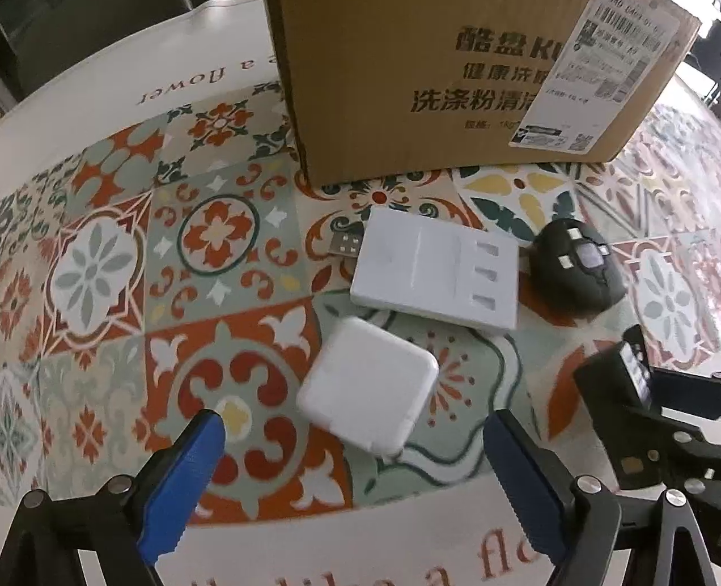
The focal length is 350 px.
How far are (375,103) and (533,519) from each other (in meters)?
0.163

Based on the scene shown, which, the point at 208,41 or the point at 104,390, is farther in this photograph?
the point at 208,41

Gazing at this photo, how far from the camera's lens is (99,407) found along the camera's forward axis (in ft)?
0.469

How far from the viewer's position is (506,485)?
0.293 ft

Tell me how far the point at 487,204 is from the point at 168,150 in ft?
0.722

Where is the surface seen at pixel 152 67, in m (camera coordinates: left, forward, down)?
(0.223, 0.271, -0.252)

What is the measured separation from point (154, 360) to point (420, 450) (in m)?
0.138

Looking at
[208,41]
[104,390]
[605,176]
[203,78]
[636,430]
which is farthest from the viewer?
[208,41]

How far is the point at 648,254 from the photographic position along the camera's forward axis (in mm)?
184

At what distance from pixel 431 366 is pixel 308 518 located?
0.283 feet

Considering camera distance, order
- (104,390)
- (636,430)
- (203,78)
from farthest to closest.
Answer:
(203,78)
(104,390)
(636,430)

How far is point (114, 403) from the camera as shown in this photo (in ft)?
0.474

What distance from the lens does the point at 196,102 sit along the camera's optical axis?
0.767ft

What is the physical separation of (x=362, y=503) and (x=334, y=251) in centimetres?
12.0

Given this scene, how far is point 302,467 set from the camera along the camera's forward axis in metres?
0.137

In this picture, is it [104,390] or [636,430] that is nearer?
[636,430]

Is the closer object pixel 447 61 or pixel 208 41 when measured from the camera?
pixel 447 61

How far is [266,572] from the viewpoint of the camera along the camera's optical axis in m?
0.117

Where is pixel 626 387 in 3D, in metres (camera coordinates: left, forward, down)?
(-0.112, 0.111, 0.037)

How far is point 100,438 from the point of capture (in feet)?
0.447

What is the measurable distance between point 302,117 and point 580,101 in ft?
0.499

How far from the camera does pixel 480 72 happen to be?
0.418 feet

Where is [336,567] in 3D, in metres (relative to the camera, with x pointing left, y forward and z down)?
(0.010, 0.119, 0.121)
